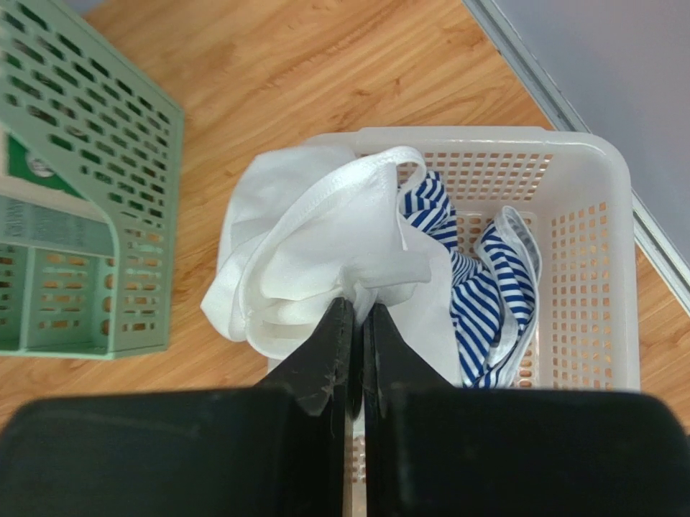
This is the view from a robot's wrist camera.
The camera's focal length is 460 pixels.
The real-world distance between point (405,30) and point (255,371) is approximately 38 cm.
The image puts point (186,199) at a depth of 49 cm.
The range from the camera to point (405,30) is 48 cm.
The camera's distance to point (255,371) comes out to 46 cm.
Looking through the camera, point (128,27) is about 53 cm away.
